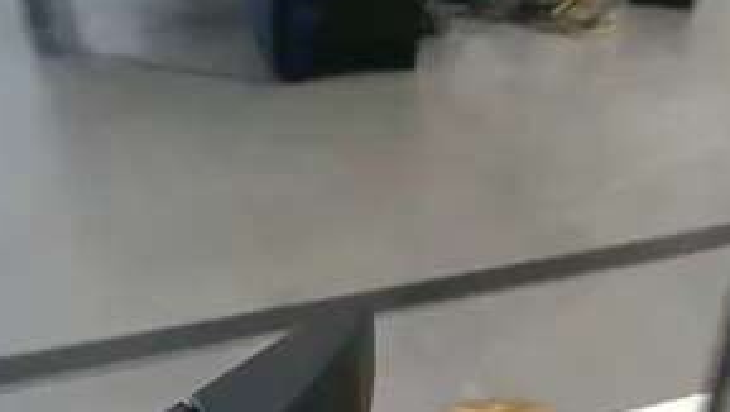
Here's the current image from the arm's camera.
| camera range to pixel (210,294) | 1800 mm |
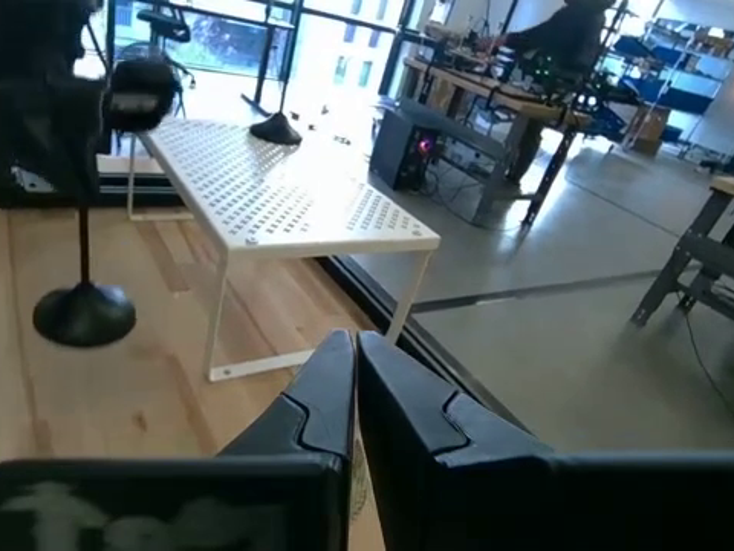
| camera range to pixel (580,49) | 3224 mm |
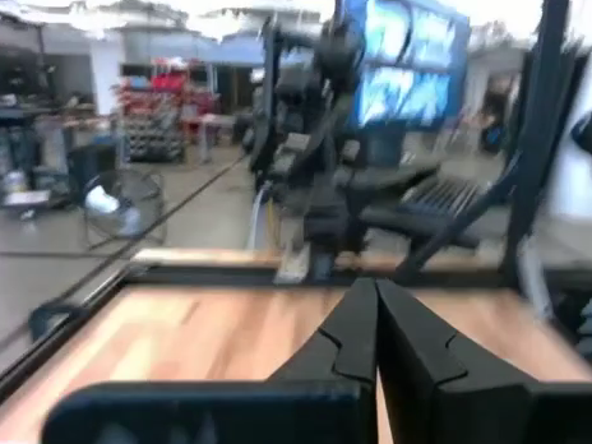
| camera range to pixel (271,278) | 749 mm |
